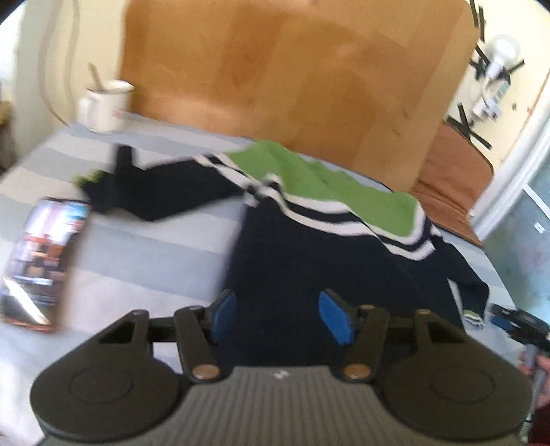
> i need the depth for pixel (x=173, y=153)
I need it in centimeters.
38.2 cm
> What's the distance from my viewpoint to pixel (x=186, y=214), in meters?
0.292 m
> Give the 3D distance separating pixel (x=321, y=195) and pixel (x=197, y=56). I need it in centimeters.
36.5 cm
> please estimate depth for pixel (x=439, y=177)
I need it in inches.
23.7 in
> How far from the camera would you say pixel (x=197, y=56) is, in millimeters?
393 mm
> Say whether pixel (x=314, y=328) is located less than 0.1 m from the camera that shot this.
no
